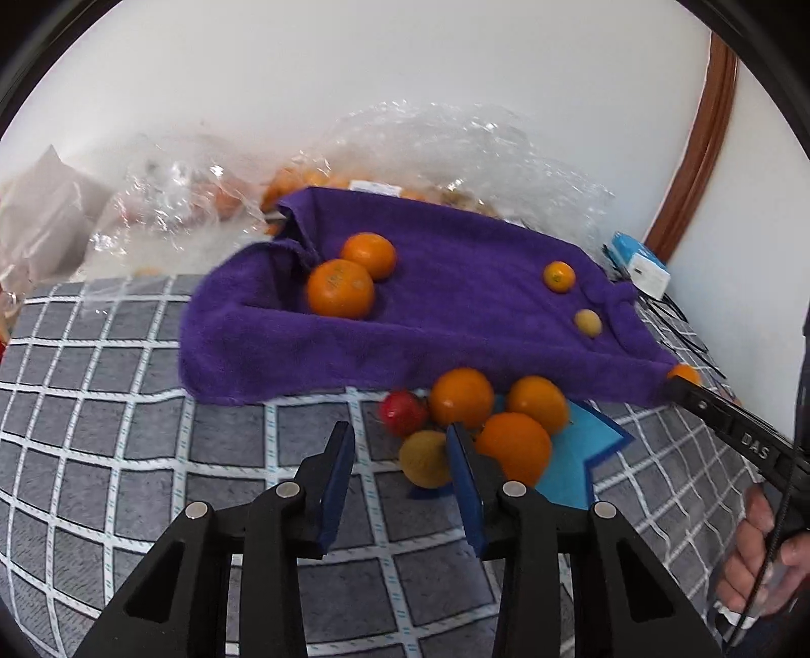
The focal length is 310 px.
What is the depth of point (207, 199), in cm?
20.9
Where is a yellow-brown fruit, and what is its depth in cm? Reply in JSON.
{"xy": [424, 458], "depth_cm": 12.1}
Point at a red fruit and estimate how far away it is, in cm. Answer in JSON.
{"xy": [404, 413], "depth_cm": 13.7}
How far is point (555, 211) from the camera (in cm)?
39.4
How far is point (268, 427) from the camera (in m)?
0.13
